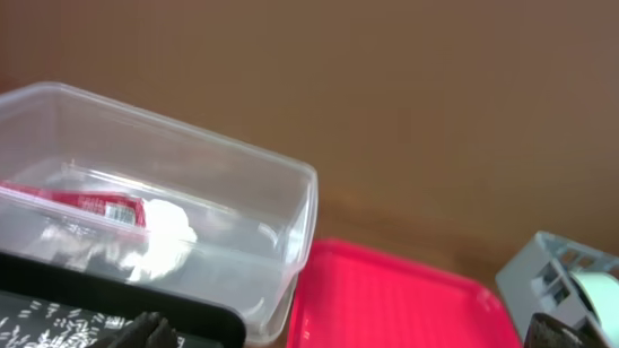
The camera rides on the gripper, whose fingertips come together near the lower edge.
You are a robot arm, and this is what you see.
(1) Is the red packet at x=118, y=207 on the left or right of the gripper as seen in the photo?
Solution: Left.
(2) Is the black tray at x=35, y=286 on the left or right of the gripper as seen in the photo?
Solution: Left.
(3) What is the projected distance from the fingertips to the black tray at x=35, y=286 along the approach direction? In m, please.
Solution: About 0.171 m.
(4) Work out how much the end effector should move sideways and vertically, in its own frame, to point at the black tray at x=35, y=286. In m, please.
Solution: Left: 0.265 m / down: 0.124 m.
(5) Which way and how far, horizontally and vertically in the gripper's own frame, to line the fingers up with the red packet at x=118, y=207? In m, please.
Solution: Left: 0.230 m / down: 0.089 m.
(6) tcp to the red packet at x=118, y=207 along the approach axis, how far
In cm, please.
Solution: About 24.8 cm.
